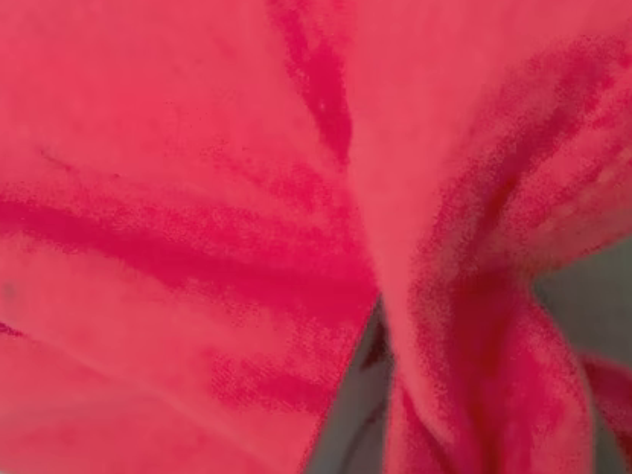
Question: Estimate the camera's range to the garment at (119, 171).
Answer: around 17.4 cm

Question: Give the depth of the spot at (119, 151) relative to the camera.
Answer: around 17.2 cm

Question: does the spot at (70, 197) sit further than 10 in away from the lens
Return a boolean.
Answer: false

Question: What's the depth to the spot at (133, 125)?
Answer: around 16.8 cm

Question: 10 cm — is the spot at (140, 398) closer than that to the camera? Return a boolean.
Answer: false

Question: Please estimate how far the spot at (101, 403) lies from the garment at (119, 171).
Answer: around 5.7 cm

